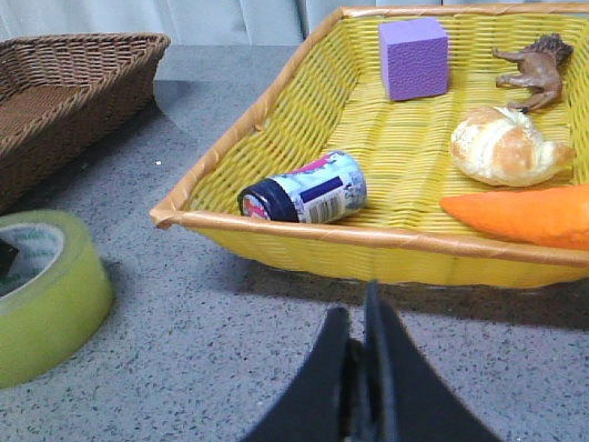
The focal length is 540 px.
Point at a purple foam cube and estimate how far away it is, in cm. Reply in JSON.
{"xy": [415, 43], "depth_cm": 52.3}
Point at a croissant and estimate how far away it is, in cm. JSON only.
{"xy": [499, 148], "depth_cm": 40.0}
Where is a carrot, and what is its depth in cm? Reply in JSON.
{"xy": [570, 216], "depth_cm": 29.2}
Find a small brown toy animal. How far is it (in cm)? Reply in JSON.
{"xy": [540, 59], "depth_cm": 52.6}
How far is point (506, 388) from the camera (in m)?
0.285
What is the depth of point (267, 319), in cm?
34.1
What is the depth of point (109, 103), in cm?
55.7
